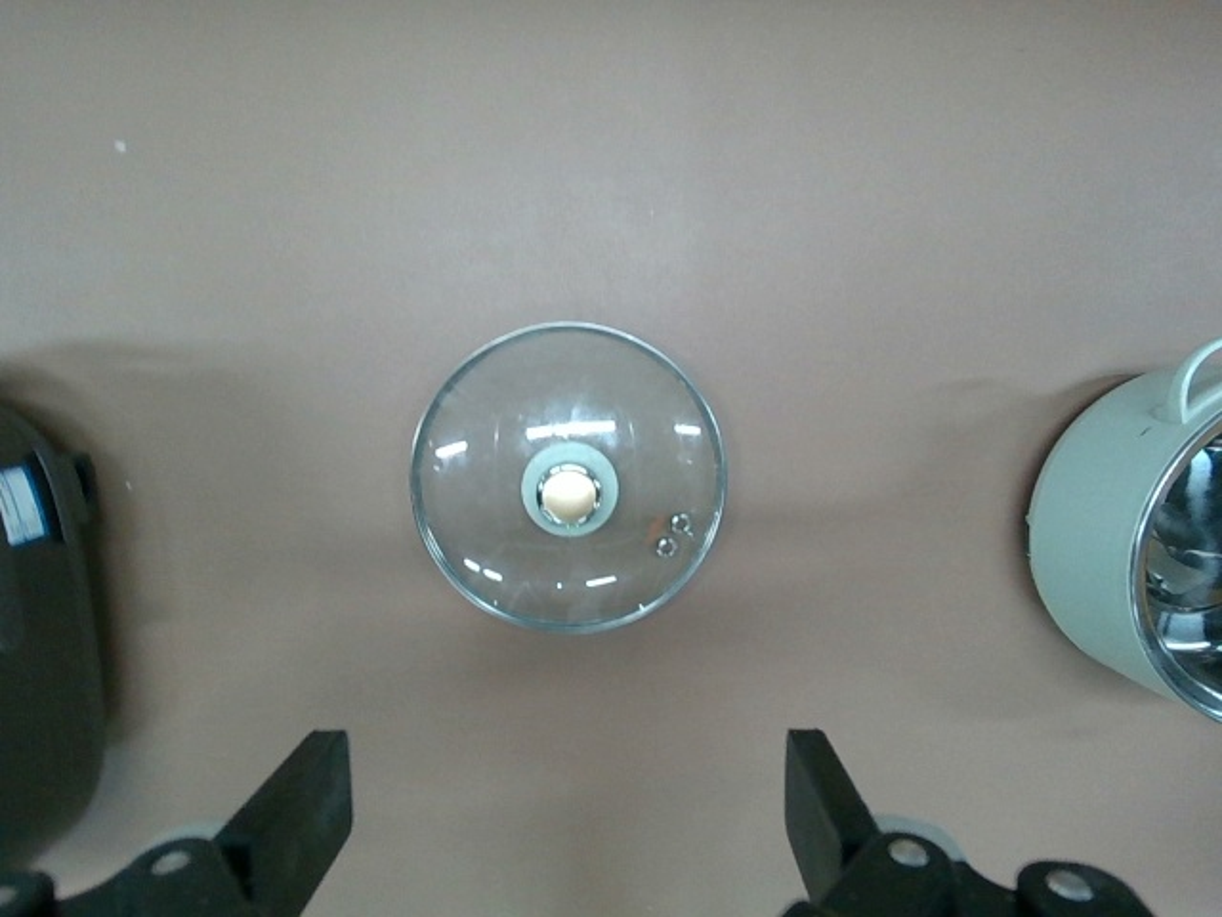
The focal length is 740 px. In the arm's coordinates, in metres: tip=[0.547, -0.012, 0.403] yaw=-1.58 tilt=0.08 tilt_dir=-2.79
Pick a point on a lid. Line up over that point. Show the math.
Lid: pixel (569, 476)
Going straight down, the gripper lands at: (587, 466)
Gap right in the picture ≈ -0.013 m
Gap up in the picture ≈ -0.006 m
Picture right, in the arm's axes = (cos(yaw), sin(yaw)) = (cos(-1.58), sin(-1.58)) = (-0.009, -1.000)
Picture up, in the arm's axes = (-sin(yaw), cos(yaw)) = (1.000, -0.009)
Move = gap right × picture right + gap up × picture up = -0.013 × (-0.009, -1.000) + (-0.006) × (1.000, -0.009) = (-0.006, 0.013) m
New position = tip + move = (0.547, -0.012) + (-0.006, 0.013) = (0.541, 0.001) m
Distance to move = √((-0.006)² + 0.013²) = 0.014 m
Lined up to begin with (within 0.02 m)? 0.014 < 0.02, so yes
